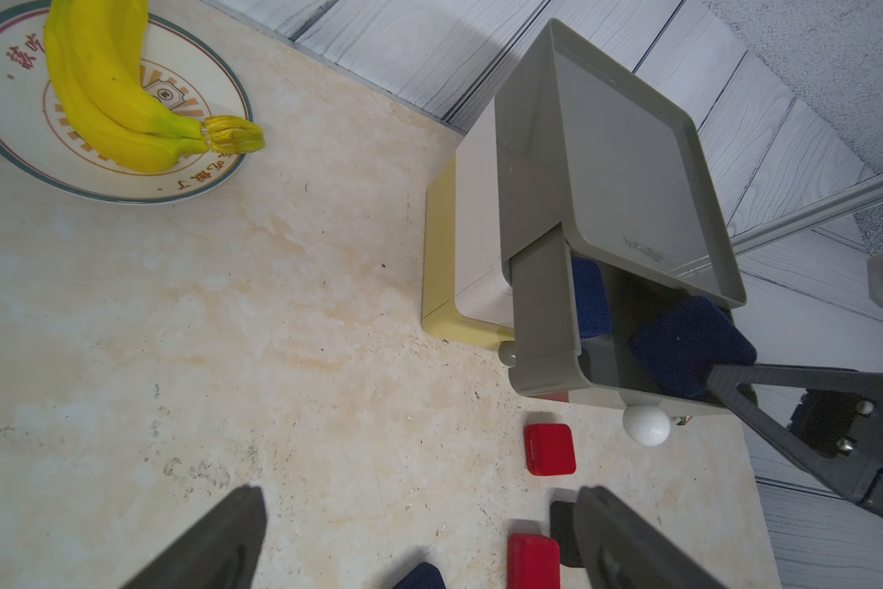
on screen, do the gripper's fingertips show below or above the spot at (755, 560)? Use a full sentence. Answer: In the photo, the gripper's fingertips are above the spot at (755, 560).
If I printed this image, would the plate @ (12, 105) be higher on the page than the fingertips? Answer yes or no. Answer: Yes.
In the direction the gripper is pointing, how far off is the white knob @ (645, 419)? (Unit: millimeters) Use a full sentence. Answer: Counting only the direction the gripper points, the white knob @ (645, 419) is ahead of the jaw tips by 117 mm.
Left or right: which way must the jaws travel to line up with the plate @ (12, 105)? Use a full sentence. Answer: Measured against the claw, the plate @ (12, 105) lies left.
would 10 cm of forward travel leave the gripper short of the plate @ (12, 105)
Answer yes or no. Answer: yes
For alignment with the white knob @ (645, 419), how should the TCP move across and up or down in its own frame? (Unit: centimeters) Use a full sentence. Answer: Aligning the claw with the white knob @ (645, 419) in the end effector's frame takes 16.6 cm to the right and 8.7 cm down.
